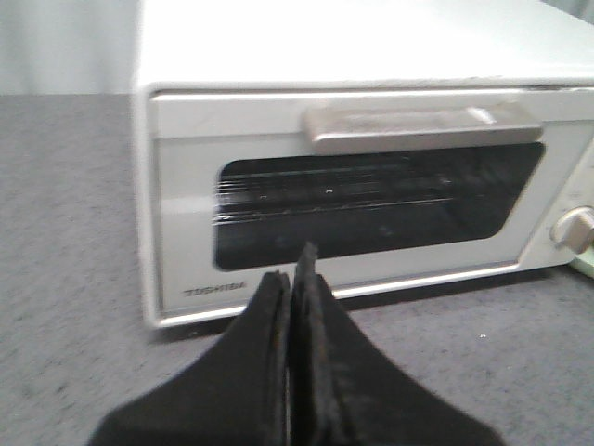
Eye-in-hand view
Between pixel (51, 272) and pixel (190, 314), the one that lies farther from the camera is pixel (51, 272).
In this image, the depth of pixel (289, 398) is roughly 3.7 inches.
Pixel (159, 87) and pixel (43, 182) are 12.1 inches apart.
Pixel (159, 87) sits 8.5 inches from the camera.
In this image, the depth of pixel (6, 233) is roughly 15.7 inches.
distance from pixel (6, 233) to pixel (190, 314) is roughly 8.2 inches
